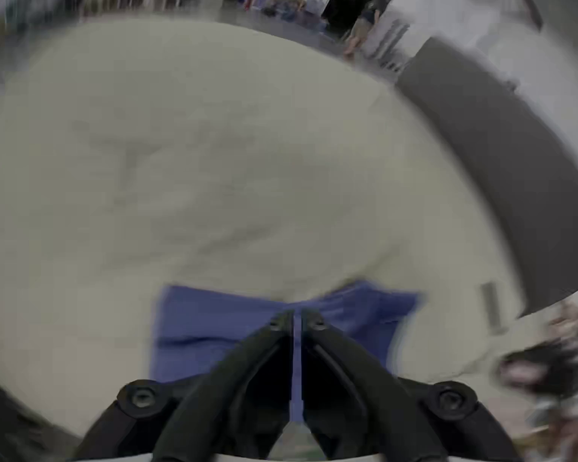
Input: what is distance of pixel (141, 134) to the camera
Give it in meters.
Output: Looks like 0.302 m.
Input: Is pixel (453, 158) at less than 0.38 m from the camera? True or false?
Output: False
Input: distance from camera to pixel (292, 226) in meters?
Output: Close to 0.311 m.
Input: Could you estimate how far pixel (251, 164) is from the camera in meters?
Output: The camera is 0.344 m from pixel (251, 164).
Input: Checking: how far is pixel (255, 247) from my camera right now in meters?
Output: Looks like 0.283 m.
Input: How far are pixel (154, 105) and pixel (292, 226) from each other in meters?
Output: I'd say 0.387 m.
